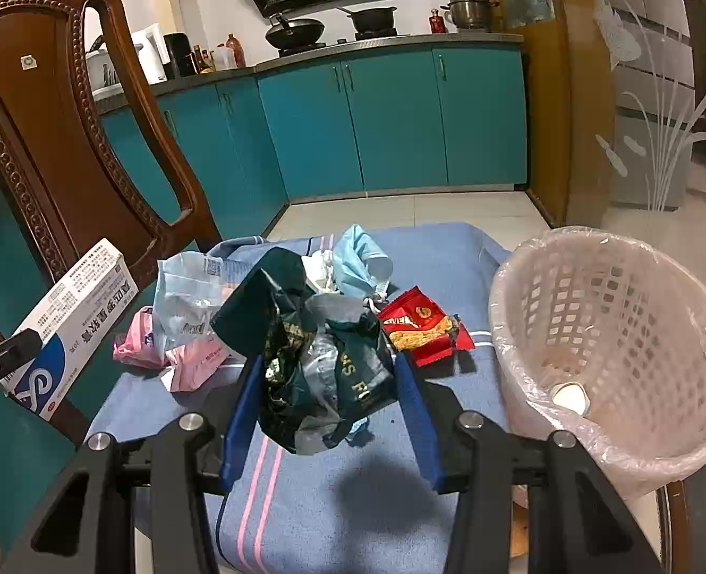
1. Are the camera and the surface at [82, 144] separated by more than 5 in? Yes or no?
yes
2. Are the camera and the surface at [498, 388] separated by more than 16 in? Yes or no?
no
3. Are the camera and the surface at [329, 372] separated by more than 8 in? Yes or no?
no
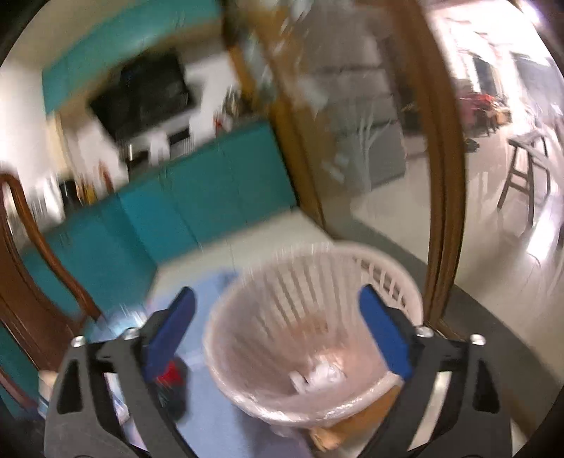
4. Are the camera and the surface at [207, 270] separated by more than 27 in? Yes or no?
yes
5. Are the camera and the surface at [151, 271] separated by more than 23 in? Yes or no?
yes
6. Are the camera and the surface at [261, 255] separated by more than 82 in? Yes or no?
no
